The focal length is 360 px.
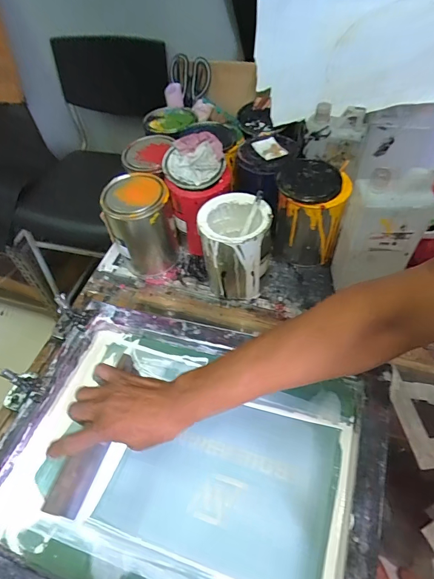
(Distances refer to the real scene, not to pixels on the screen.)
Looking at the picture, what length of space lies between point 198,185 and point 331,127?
0.744ft

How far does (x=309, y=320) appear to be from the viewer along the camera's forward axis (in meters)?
0.356

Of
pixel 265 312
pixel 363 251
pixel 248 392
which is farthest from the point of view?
pixel 265 312

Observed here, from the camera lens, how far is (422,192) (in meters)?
0.465

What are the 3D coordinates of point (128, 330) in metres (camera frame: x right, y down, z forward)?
(-0.138, 0.064, 0.566)

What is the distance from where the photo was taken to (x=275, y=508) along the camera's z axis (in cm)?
40.6

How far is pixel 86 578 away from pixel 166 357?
26.8 centimetres

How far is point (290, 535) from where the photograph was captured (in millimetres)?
387

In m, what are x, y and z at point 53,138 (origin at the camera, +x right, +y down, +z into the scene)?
(-0.513, -0.475, 1.133)

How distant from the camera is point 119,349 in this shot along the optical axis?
0.566 meters

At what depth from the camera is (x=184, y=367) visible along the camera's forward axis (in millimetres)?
531

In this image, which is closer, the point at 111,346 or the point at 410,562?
the point at 410,562

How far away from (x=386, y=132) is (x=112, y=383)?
56.0 centimetres

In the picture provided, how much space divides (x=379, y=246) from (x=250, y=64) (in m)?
0.467

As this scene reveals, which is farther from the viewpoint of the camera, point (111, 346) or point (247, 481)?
point (111, 346)

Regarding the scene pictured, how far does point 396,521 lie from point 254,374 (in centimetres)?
25.2

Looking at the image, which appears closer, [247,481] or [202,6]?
[247,481]

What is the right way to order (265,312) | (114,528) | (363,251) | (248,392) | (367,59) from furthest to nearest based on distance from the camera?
(367,59) → (265,312) → (363,251) → (114,528) → (248,392)

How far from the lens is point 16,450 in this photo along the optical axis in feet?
1.531

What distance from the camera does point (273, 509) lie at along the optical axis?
406mm

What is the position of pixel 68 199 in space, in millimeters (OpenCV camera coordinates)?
(-383, -232, 927)

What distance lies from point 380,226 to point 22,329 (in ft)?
5.148

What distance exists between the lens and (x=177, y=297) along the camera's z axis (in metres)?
0.627
